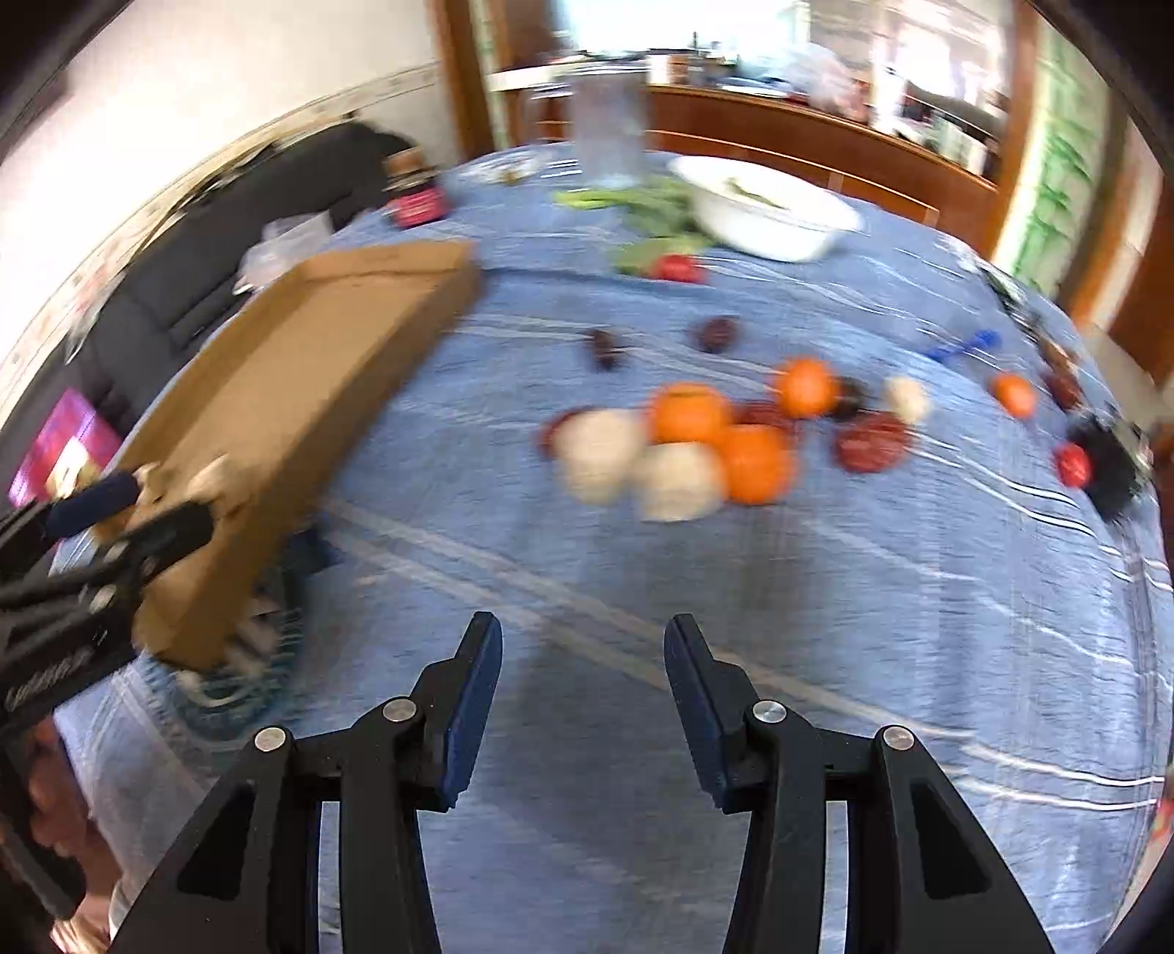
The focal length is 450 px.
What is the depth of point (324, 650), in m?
0.162
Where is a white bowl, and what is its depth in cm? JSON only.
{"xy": [800, 230], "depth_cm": 24.7}
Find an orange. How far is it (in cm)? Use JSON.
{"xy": [687, 412], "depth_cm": 18.0}
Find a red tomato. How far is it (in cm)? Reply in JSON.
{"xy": [670, 266], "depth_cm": 25.2}
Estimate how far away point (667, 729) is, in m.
0.139
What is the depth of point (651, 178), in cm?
35.3
